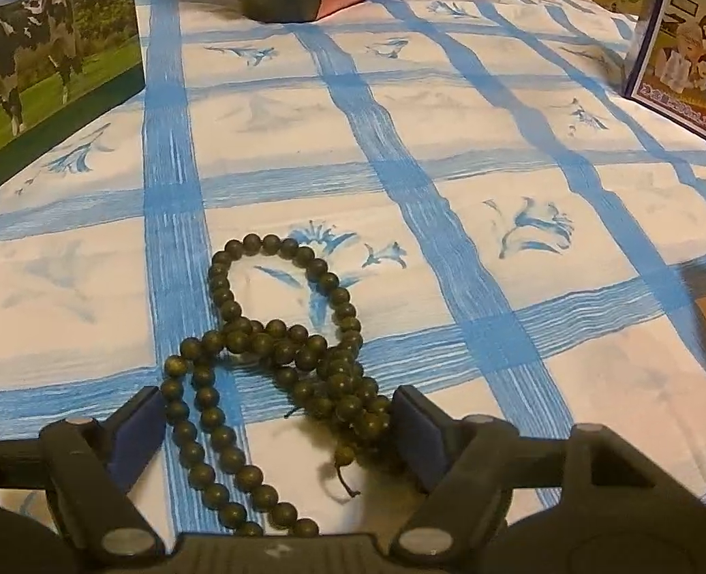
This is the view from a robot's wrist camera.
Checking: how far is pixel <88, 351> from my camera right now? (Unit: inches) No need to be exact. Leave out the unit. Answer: 7
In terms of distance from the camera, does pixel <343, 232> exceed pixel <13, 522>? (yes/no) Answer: Yes
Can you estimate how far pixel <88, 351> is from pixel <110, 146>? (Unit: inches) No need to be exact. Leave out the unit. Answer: 5
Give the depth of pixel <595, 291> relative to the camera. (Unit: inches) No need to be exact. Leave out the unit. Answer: 9
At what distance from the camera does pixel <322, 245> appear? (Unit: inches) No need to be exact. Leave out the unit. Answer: 9
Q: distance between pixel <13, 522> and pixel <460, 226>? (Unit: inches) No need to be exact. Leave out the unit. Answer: 9
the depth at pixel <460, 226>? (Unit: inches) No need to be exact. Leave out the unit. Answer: 10
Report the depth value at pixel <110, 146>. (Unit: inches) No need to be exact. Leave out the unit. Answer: 10
